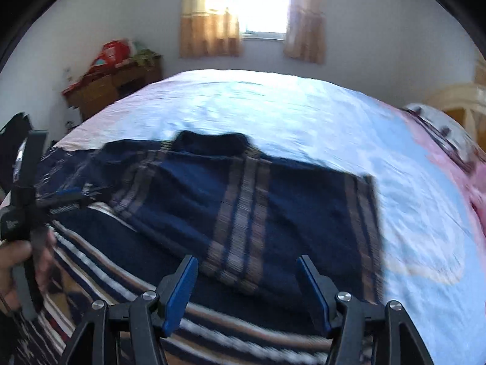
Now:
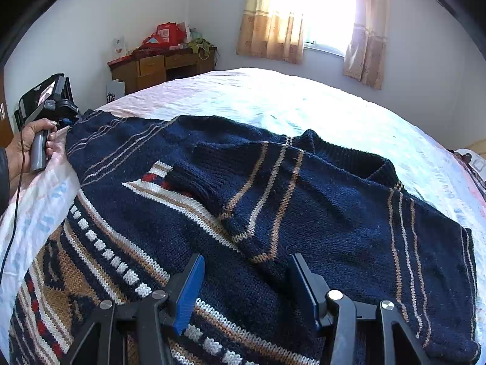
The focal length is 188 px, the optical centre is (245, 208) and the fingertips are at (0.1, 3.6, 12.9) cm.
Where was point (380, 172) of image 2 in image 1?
[230, 145]
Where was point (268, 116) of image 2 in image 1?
[166, 125]
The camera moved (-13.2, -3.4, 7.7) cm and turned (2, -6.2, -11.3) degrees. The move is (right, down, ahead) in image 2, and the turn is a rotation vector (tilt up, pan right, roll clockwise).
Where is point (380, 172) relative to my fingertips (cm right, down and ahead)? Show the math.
In image 1: (230, 145)
Lens distortion: too large to triangulate
Depth ≈ 17.2 cm
Right of the camera ≈ 15.4 cm
Down from the camera ≈ -4.1 cm
From the fingertips = (right, down, depth) − fingertips = (15.4, -4.1, 17.2) − (0.1, 3.6, 12.9) = (15.3, -7.7, 4.3) cm
Would closing now pinch that exact spot? no
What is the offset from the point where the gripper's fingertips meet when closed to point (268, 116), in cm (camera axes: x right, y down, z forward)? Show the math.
In image 1: (166, 125)
Lens distortion: too large to triangulate
Depth ≈ 29.8 cm
Right of the camera ≈ 3.9 cm
Down from the camera ≈ -16.1 cm
From the fingertips = (right, down, depth) − fingertips = (3.9, -16.1, 29.8) − (0.1, 3.6, 12.9) = (3.8, -19.7, 16.9) cm
Would closing now pinch that exact spot? no
